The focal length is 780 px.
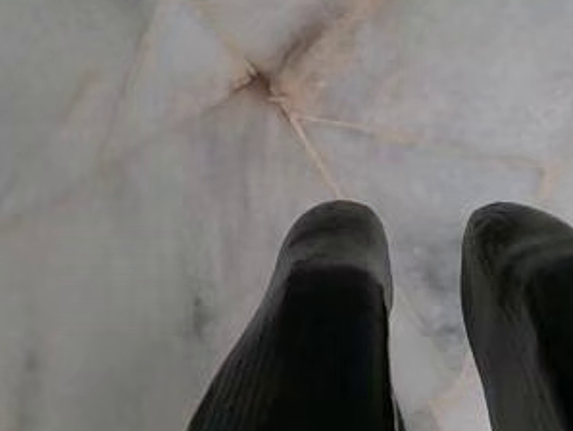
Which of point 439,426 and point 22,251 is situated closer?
point 439,426

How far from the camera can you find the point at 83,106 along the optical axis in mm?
746

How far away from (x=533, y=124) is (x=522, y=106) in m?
0.018

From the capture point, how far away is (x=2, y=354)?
716mm

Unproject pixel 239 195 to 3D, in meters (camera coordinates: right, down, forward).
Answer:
(-0.042, -0.018, 0.700)

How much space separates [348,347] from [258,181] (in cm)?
63.6

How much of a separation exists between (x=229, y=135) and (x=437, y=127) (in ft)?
0.617

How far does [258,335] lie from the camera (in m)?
0.069

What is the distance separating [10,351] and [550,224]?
0.699 meters

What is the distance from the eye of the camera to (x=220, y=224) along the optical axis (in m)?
0.699

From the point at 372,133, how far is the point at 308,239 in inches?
24.20

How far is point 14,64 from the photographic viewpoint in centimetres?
77.4

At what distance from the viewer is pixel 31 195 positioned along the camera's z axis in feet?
2.425

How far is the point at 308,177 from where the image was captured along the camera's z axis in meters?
0.692

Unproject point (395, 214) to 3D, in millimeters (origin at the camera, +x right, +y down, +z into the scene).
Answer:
(95, -1, 672)

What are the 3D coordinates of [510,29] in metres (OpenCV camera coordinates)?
(0.201, -0.166, 0.681)

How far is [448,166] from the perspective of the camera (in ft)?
2.202

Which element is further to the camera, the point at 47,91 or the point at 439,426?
the point at 47,91

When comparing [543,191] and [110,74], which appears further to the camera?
[110,74]

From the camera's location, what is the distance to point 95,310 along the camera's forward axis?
27.82 inches

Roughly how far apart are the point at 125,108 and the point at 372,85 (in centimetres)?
23.4
